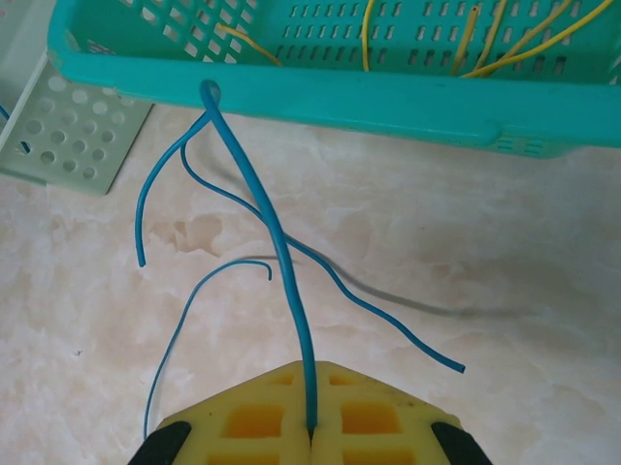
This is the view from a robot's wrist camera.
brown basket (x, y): brown basket not found
teal basket pixel: (x=341, y=97)
